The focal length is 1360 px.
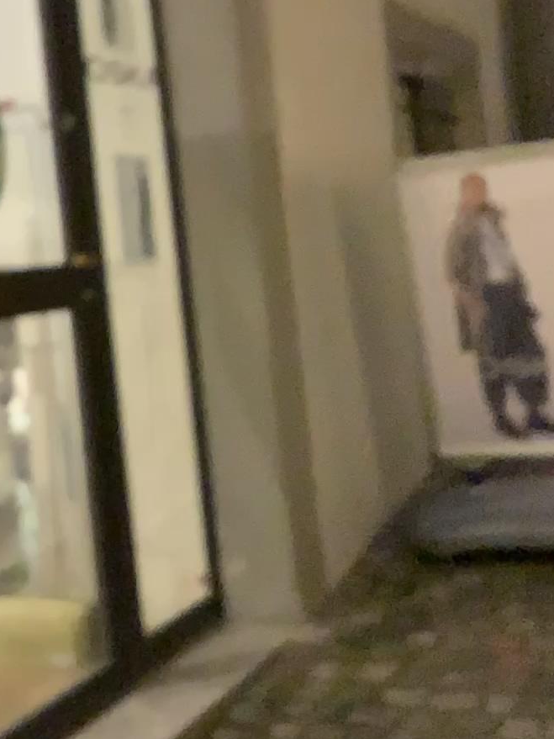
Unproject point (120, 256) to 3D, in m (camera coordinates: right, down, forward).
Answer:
(-0.42, -0.30, 3.61)

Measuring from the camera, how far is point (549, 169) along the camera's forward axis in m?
3.78

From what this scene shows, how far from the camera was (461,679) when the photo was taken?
3.18 meters

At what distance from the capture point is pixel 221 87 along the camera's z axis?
3.57 metres

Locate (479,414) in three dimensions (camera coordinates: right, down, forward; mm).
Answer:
(603, 131, 4135)

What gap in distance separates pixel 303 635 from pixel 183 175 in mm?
1225

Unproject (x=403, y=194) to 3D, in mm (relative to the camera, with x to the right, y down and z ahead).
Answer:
(378, -520, 4024)

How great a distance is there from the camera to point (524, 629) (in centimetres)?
342

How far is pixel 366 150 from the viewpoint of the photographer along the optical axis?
464cm

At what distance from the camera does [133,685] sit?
3172mm

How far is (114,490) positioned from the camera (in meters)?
3.25

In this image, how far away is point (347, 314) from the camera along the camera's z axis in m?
4.37

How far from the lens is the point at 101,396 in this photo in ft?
10.5
